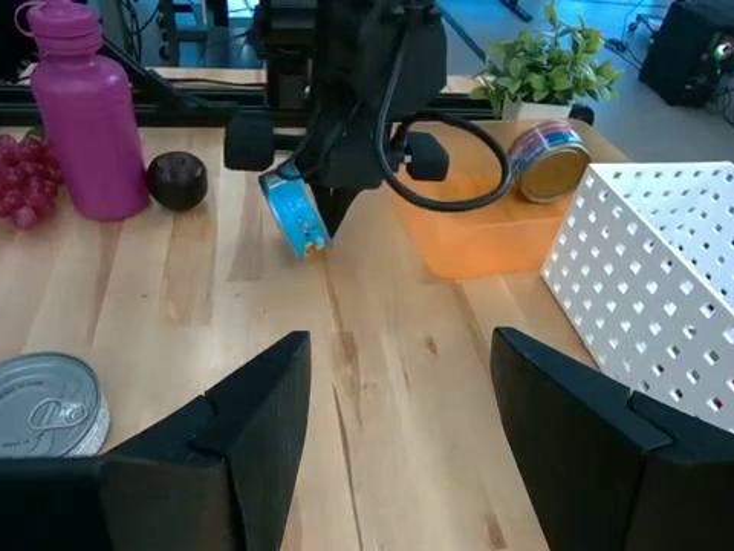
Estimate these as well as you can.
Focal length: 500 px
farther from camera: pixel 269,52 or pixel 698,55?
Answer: Pixel 698,55.
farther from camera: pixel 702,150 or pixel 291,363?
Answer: Pixel 702,150.
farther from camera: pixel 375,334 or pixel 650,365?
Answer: Pixel 375,334.
